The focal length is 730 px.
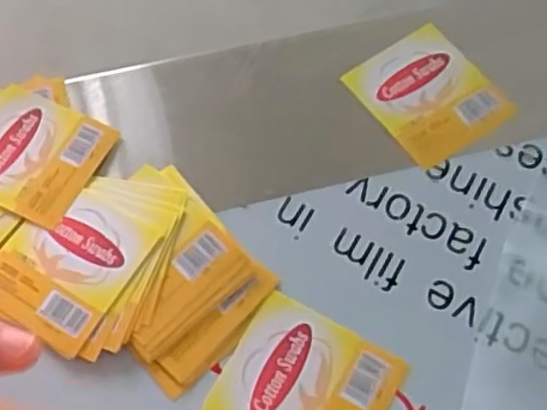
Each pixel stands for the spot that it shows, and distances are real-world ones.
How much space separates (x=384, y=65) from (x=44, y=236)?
0.123 metres

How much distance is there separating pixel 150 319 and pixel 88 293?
0.065ft

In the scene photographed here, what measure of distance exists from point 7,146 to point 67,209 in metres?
0.032

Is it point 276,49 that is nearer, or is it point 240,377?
point 240,377

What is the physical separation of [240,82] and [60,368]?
0.354ft

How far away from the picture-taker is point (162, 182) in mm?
225

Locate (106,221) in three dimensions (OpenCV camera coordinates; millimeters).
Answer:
(-50, 5, 217)

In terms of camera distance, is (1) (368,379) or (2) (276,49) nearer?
(1) (368,379)

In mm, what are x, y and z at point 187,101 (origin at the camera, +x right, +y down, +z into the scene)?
(-28, -34, 242)

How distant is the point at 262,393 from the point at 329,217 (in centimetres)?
5.6

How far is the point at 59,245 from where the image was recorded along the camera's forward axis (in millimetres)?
214

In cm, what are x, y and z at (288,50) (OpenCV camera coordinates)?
(0.5, -5.2, 24.8)

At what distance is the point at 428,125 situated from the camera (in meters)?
0.236

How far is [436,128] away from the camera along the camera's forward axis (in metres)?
0.236

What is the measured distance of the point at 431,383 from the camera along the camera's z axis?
0.200m

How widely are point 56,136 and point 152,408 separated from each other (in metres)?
0.092

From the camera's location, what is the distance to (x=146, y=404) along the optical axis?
196mm

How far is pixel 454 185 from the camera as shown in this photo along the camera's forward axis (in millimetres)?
227

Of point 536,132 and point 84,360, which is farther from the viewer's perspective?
point 536,132

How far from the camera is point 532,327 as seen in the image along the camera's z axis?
0.207m

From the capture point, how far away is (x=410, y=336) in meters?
0.206
